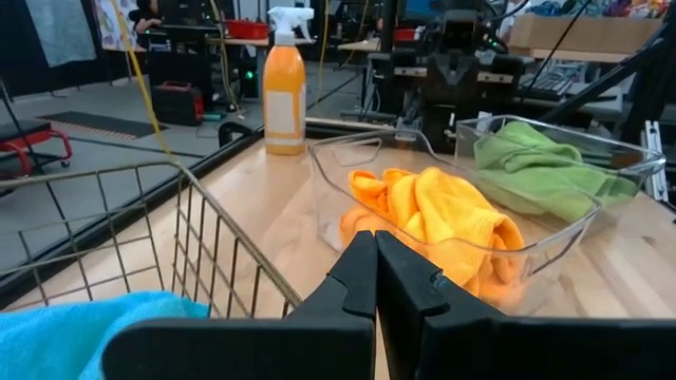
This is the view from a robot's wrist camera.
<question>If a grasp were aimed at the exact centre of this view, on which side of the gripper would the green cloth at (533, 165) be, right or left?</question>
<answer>Right</answer>
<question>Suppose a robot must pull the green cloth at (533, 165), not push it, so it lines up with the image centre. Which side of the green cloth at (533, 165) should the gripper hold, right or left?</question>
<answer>Left</answer>
